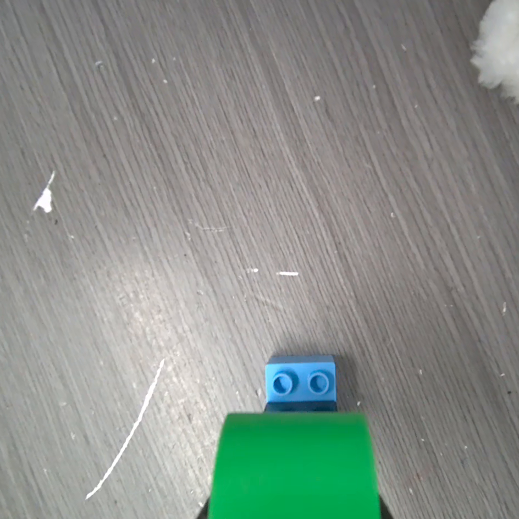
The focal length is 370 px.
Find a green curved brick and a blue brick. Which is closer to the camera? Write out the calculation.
Green curved brick: at (296, 481), depth ≈ 7.1 cm
Blue brick: at (301, 382), depth ≈ 16.4 cm
Comparison: 7.1 < 16.4
Closer: green curved brick
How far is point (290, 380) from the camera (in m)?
0.162
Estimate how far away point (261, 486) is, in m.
0.071
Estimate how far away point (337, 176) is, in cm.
18.1
